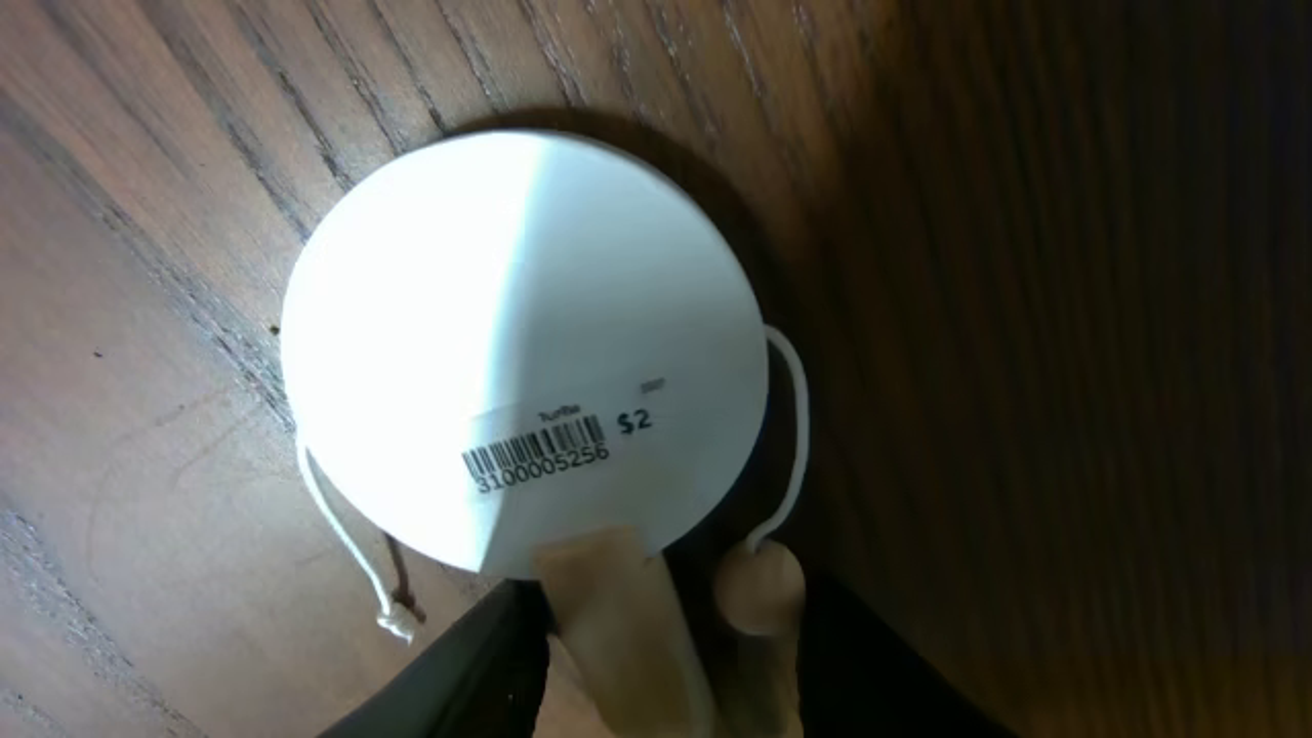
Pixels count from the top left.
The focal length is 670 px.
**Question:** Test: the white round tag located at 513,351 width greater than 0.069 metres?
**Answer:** No

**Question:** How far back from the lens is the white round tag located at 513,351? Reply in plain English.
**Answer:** In this image, the depth of the white round tag located at 513,351 is roughly 0.068 metres.

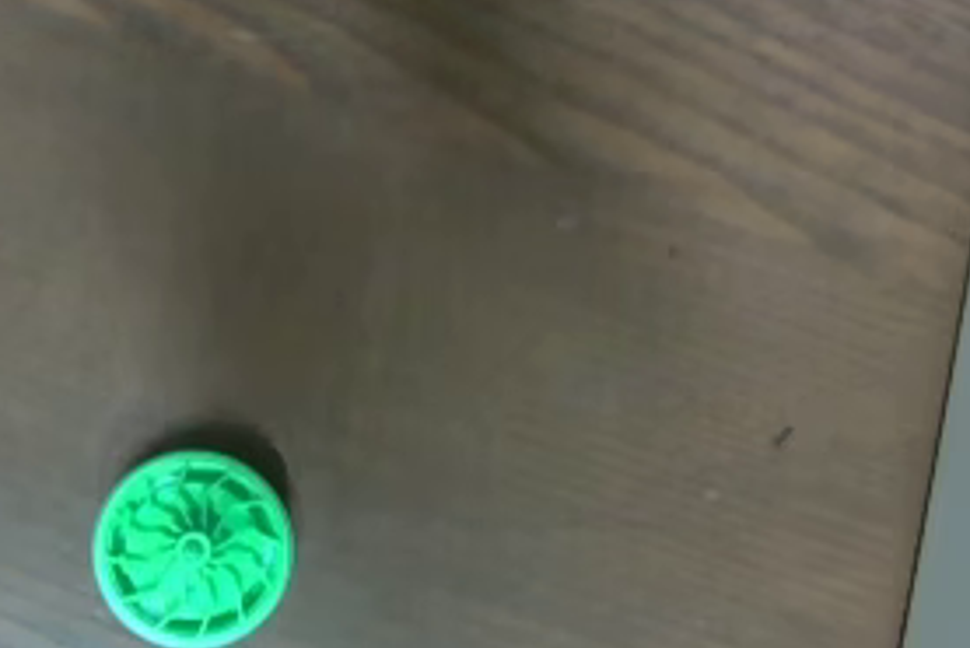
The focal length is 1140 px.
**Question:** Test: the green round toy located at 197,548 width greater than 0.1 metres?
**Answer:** No

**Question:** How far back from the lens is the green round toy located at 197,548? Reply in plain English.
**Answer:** In this image, the depth of the green round toy located at 197,548 is roughly 0.297 metres.

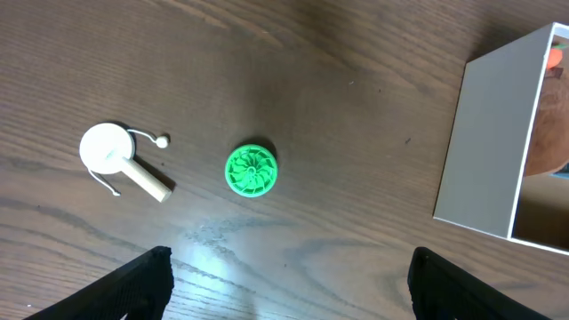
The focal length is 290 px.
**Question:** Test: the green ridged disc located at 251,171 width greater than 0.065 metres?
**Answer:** No

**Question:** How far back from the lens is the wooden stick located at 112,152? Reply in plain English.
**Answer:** In this image, the depth of the wooden stick located at 112,152 is roughly 0.286 metres.

